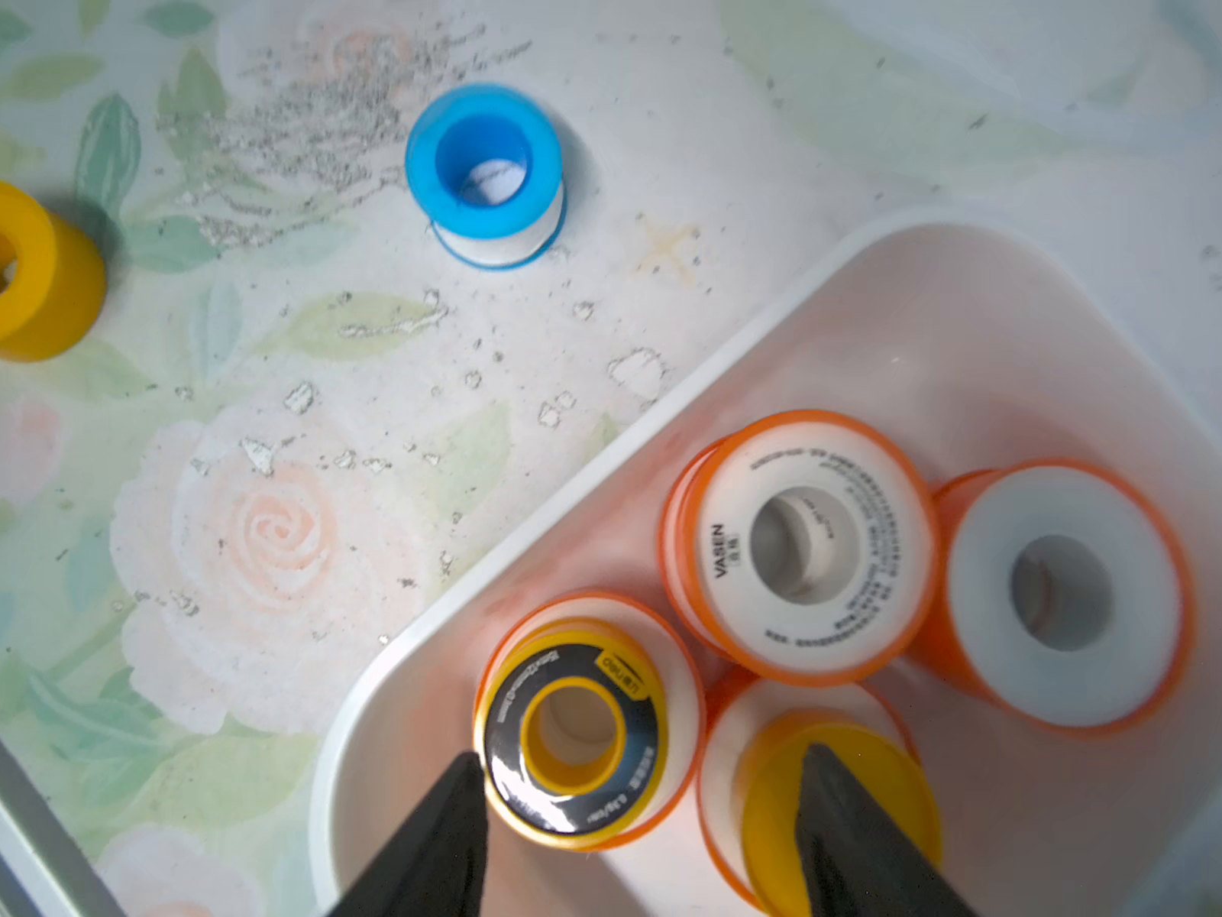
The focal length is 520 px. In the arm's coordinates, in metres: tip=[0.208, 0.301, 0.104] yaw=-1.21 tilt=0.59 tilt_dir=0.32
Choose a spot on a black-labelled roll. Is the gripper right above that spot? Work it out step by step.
Black-labelled roll: at (573, 723)
Spot straight below the gripper: (626, 694)
Offset right in the image ≈ -0.015 m
Offset up in the image ≈ -0.011 m
Image right, in the arm's axes = (cos(yaw), sin(yaw)) = (cos(-1.21), sin(-1.21)) = (0.353, -0.936)
Image up, in the arm's axes = (-sin(yaw), cos(yaw)) = (0.936, 0.353)
Move = offset right * image right + offset up * image up = -0.015 * (0.353, -0.936) + (-0.011) * (0.936, 0.353) = (-0.016, 0.010) m
Target = tip + move = (0.208, 0.301) + (-0.016, 0.010) = (0.192, 0.311) m
Length of the move = sqrt((-0.016)^2 + 0.010^2) = 0.019 m
Lined up (within 0.02 m)? 0.019 < 0.02, so yes
